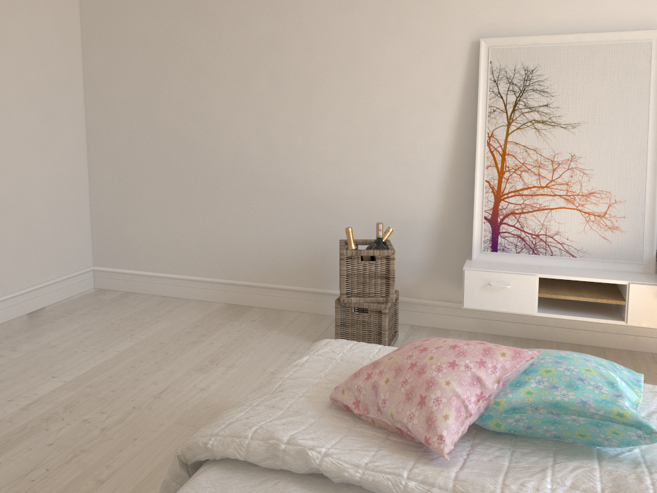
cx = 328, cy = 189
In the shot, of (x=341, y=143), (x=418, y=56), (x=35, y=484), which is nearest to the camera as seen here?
(x=35, y=484)

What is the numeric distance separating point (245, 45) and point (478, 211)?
170 centimetres

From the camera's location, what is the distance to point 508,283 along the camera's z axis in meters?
2.77

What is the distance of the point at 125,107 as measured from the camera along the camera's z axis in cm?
380

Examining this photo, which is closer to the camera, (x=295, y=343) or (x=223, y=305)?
(x=295, y=343)

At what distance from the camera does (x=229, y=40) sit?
3.49 metres

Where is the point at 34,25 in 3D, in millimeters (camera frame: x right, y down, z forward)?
(-1813, -1011, 3488)

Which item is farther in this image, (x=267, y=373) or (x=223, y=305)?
(x=223, y=305)

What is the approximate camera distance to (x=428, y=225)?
10.5 feet

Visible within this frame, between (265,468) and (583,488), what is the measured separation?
0.59 meters

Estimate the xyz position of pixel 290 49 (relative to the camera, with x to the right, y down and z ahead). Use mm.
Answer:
(-227, -834, 3364)

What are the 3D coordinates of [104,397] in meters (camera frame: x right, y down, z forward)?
(-0.96, 0.89, 2.43)

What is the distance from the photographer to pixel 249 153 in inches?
139

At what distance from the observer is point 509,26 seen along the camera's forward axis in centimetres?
295

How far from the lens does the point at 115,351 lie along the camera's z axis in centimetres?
292

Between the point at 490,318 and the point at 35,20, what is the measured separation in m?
3.25

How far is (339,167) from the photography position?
3.34 meters

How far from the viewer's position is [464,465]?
1.08 meters

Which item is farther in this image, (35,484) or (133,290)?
(133,290)

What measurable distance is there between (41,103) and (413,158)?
2.35 m

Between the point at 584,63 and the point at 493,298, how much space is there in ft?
4.12

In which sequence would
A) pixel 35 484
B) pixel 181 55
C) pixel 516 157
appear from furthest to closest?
pixel 181 55 > pixel 516 157 > pixel 35 484

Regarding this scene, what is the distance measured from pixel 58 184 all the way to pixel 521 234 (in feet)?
9.48
